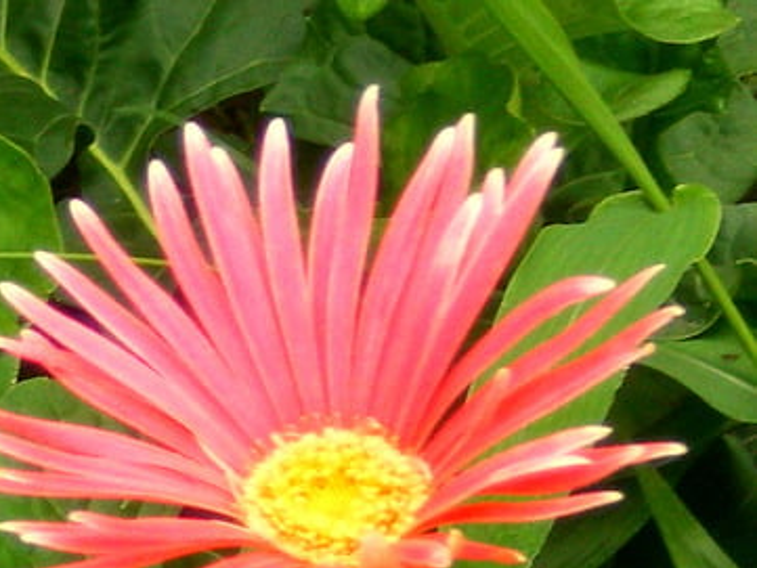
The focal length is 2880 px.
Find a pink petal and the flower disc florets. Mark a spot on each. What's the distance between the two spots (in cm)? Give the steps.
Pink petal: at (240, 265), depth ≈ 32.8 cm
Flower disc florets: at (334, 493), depth ≈ 35.0 cm
Gap in the image plane ≈ 2.9 cm
Depth gap = 35.0 − 32.8 = 2.2 cm
Straight-line distance = √(gap in the image plane² + depth gap²) = √(2.9² + 2.2²) = 3.6 cm
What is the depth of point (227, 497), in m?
0.332
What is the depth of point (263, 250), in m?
0.330
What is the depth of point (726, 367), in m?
0.380
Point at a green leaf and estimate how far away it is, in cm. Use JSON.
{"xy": [544, 267], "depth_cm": 35.6}
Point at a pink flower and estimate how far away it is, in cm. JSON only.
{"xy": [315, 399], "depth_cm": 34.4}
